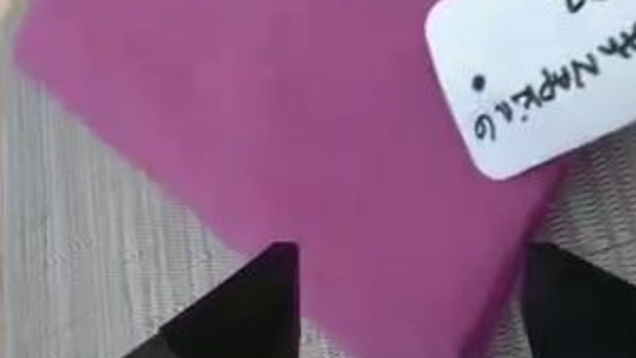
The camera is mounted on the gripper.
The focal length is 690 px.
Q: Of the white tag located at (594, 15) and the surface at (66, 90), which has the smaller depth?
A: the white tag located at (594, 15)
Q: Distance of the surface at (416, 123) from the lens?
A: 14.7cm
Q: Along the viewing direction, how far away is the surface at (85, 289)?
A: 23.4cm
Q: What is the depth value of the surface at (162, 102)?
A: 21.4cm
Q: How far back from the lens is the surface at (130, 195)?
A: 22.2cm
